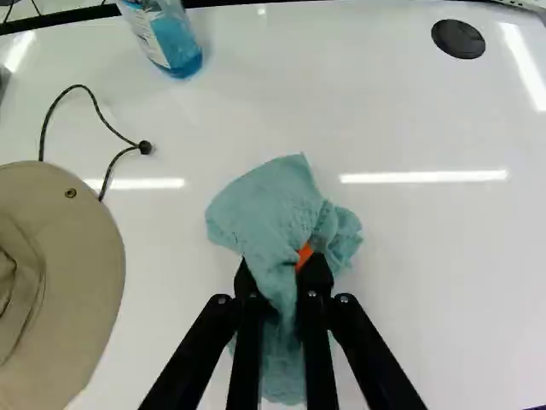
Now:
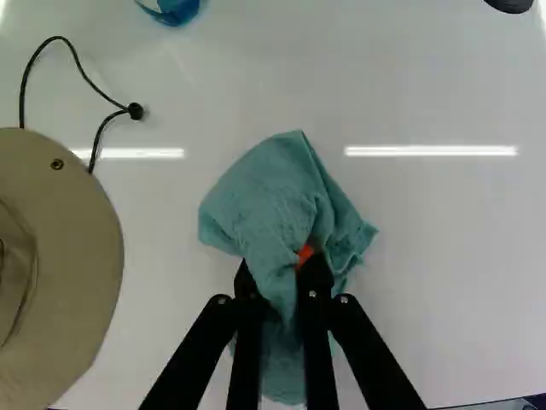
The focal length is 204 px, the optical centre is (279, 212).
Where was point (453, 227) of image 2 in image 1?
[428, 243]
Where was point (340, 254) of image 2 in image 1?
moved
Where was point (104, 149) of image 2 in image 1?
[114, 180]
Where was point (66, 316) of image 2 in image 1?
[66, 334]
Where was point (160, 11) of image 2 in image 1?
[169, 67]
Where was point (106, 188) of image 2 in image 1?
[113, 214]
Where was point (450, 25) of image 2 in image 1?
[412, 72]
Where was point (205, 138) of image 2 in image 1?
[204, 169]
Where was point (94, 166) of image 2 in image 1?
[104, 195]
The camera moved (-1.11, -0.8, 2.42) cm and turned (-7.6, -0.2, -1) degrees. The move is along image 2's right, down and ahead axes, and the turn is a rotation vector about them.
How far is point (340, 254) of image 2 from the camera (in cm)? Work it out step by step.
Same point in image 1: it moved, so can't triangulate
Depth by eye ≈ 15.6 cm
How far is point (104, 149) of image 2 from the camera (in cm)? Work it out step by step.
Same point in image 1: (114, 180)
Lens distortion: small
Without the rotation = (114, 180) rotated by (7.6, 0.2, 1) degrees = (111, 149)
Parallax in x = 111 - 104 = 7 px, too small to triangulate
Depth by eye ≈ 23.2 cm
